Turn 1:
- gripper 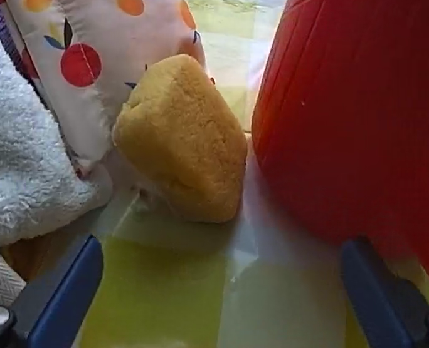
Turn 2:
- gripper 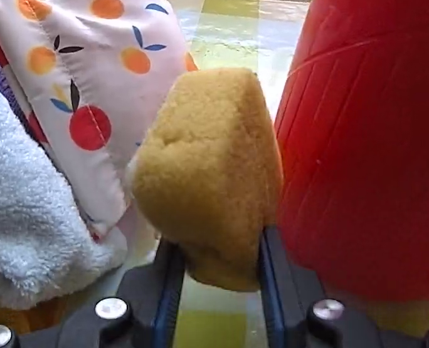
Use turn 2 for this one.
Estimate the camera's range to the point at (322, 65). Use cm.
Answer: 12.5
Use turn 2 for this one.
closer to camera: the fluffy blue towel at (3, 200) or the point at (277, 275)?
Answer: point at (277, 275)
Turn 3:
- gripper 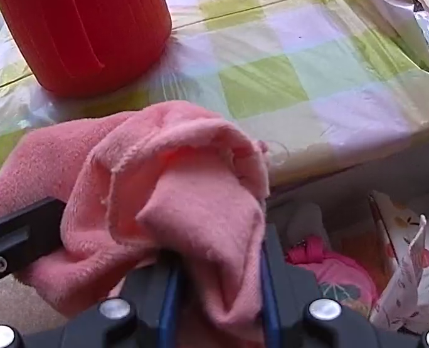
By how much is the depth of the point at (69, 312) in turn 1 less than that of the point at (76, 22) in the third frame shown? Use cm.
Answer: 11.8
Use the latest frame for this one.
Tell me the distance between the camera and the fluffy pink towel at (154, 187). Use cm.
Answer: 10.6
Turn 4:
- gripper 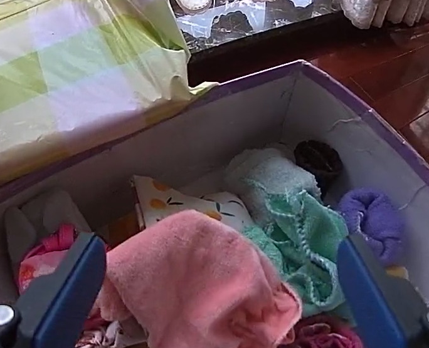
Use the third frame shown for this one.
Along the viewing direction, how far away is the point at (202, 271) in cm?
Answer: 9.9
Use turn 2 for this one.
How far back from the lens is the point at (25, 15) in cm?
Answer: 14.5
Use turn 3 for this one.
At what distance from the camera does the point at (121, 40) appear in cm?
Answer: 26.4
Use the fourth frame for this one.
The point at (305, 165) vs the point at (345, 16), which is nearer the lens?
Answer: point at (305, 165)
